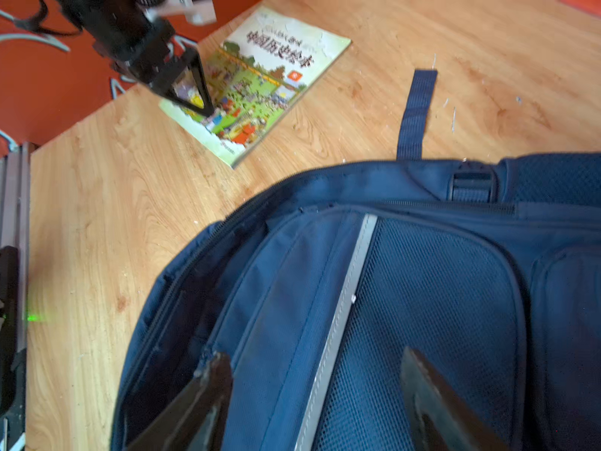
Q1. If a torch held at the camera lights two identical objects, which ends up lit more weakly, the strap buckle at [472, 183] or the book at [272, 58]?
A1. the book

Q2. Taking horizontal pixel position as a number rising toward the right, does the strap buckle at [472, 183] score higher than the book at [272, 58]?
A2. yes

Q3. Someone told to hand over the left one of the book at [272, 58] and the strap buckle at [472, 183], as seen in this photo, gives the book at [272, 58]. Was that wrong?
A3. no

